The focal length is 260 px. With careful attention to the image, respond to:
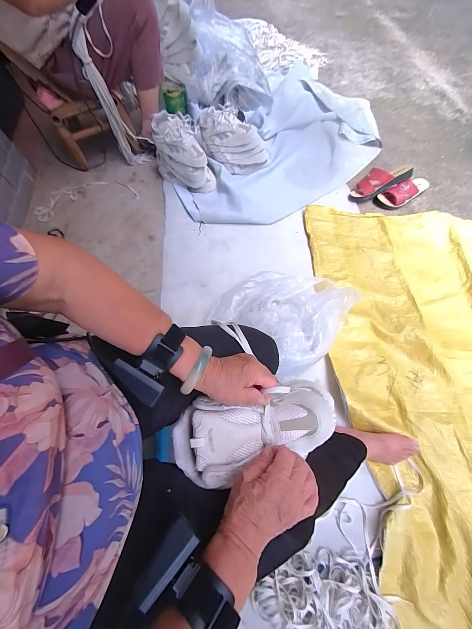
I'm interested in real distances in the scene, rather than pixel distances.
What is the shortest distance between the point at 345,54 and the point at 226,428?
7.377ft

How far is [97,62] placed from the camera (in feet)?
2.858

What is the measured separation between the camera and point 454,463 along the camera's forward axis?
66.1cm

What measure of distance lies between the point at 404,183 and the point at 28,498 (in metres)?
1.313

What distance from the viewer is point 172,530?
26.0cm

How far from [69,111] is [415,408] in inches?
62.10

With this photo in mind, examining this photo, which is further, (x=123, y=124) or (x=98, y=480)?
(x=123, y=124)

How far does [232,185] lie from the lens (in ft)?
3.497

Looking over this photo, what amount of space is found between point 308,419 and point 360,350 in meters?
0.511

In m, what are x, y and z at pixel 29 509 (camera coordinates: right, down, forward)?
(-0.136, 0.128, 0.169)

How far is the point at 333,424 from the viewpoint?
351 mm

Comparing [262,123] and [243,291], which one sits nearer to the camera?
[243,291]

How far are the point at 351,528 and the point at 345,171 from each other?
4.161ft

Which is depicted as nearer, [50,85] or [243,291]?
[243,291]

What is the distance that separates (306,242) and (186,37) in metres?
0.884

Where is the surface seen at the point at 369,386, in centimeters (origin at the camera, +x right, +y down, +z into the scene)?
(37.9, 20.5, 72.8)

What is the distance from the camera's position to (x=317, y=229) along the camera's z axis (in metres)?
0.968

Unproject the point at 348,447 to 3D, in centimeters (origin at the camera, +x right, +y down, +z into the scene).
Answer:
(25.6, 30.3, 58.2)

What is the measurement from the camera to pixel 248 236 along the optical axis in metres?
0.970

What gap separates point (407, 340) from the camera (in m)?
0.770

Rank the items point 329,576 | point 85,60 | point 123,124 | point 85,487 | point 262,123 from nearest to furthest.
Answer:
point 85,487, point 329,576, point 85,60, point 123,124, point 262,123

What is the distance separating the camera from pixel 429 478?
2.110 ft

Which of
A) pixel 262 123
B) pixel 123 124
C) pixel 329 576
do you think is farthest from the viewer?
pixel 262 123
